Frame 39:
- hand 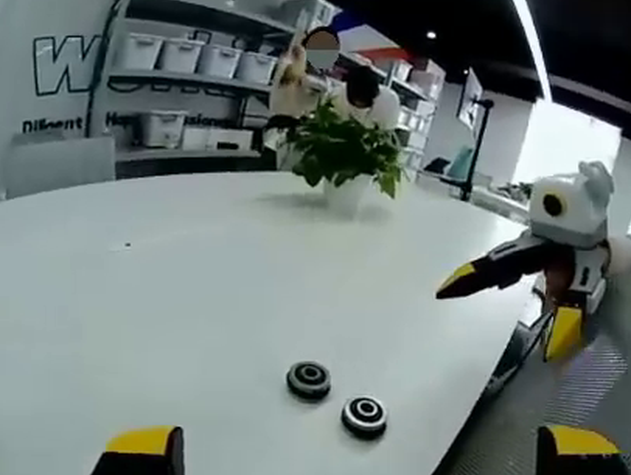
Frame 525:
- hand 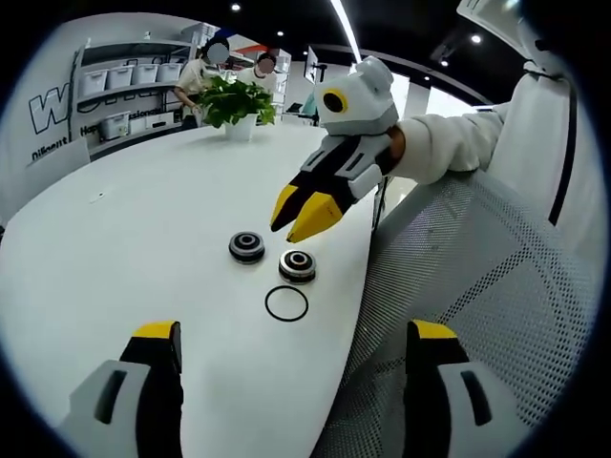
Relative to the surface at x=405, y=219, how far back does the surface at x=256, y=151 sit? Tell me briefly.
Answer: 36.5 centimetres more distance.
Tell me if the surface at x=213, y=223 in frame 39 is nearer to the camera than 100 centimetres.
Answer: Yes
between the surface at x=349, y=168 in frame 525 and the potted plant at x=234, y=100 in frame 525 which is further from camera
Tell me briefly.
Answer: I think the potted plant at x=234, y=100 in frame 525.
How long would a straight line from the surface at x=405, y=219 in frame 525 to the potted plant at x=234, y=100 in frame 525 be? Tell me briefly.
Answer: About 78.5 centimetres.
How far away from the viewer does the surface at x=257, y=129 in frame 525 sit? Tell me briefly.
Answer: The camera is 114.8 centimetres from the surface at x=257, y=129 in frame 525.
